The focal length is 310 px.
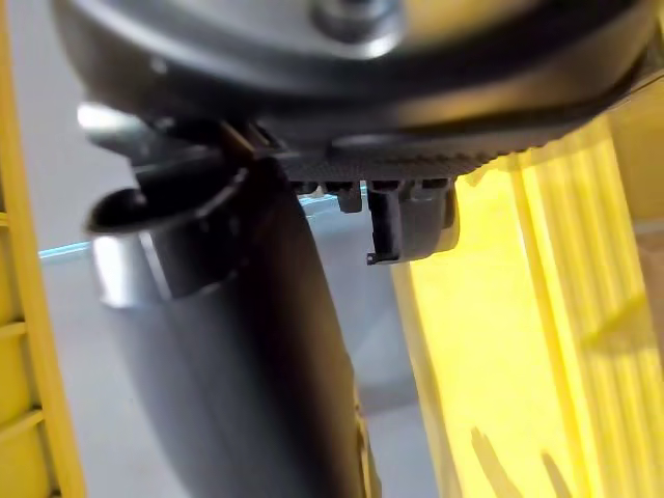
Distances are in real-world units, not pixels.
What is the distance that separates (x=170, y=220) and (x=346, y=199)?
0.10m

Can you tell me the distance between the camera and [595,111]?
0.06 metres

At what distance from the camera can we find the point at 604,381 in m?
0.13

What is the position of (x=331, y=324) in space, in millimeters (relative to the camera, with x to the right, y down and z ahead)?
(-2, 16, 72)

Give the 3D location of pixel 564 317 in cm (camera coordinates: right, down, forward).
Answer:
(9.6, 2.7, 13.2)

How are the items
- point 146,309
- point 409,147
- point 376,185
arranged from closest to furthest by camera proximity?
1. point 146,309
2. point 409,147
3. point 376,185

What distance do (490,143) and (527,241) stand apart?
9.1 cm

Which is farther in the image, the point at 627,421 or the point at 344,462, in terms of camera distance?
the point at 627,421

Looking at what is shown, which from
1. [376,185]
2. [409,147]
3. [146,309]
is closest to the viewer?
[146,309]

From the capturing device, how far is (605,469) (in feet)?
0.44

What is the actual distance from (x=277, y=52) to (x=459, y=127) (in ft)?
0.12

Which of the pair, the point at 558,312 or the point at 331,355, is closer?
the point at 331,355

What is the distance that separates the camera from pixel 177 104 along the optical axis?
0.05 m

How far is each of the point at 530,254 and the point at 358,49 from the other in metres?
0.13

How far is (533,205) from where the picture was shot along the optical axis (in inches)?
5.24

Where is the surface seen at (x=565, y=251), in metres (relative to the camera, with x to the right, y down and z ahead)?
(0.094, -0.001, 0.130)

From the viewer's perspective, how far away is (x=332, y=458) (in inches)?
2.60

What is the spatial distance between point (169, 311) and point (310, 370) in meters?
0.03

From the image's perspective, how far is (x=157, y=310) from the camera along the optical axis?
4.5 centimetres

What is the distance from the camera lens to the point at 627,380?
0.436 feet

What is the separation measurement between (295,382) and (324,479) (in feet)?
0.08

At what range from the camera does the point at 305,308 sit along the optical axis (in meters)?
0.06
